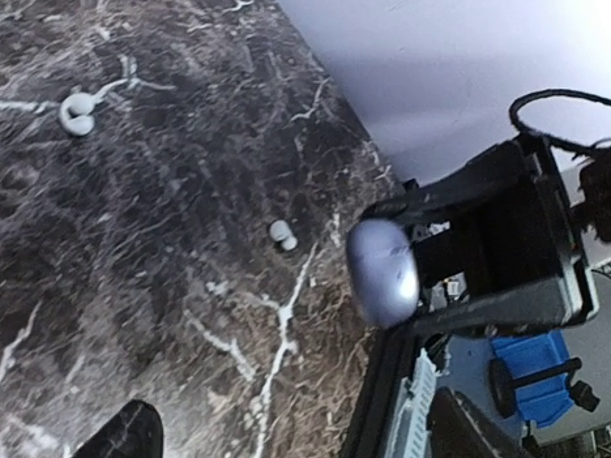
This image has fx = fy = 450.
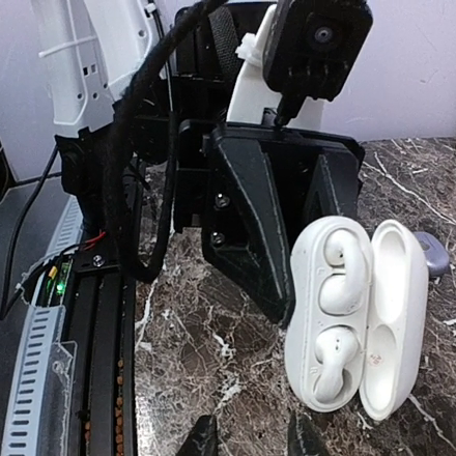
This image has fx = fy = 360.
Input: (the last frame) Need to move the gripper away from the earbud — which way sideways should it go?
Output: left
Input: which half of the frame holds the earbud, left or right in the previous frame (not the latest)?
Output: left
